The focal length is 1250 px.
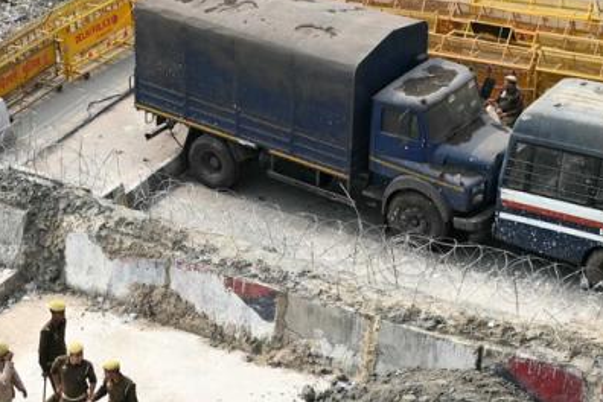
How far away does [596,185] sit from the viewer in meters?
15.0

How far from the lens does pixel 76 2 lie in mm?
21647

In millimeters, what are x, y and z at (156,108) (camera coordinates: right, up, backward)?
(-2109, 1348, -18505)

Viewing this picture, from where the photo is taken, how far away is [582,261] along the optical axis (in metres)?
15.5

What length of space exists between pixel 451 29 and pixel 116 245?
694 cm

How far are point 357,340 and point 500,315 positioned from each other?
1.67 meters

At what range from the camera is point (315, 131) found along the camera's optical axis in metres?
16.9

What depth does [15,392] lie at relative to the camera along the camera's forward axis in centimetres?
1421

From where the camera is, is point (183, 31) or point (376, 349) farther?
point (183, 31)

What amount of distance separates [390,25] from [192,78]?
296 cm

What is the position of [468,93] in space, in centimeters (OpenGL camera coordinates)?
(225, 145, -1679)

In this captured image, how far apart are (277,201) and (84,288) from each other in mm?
3335

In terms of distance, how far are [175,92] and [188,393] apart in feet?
17.3

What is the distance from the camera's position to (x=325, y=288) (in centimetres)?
1483

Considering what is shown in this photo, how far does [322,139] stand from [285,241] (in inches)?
58.0

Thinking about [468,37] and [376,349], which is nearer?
[376,349]

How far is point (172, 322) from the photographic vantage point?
15704 millimetres

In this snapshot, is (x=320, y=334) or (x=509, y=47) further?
(x=509, y=47)

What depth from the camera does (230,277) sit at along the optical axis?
1522 centimetres

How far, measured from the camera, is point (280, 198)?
1848cm

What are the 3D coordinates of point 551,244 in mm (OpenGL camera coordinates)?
(3162, -549, -15620)
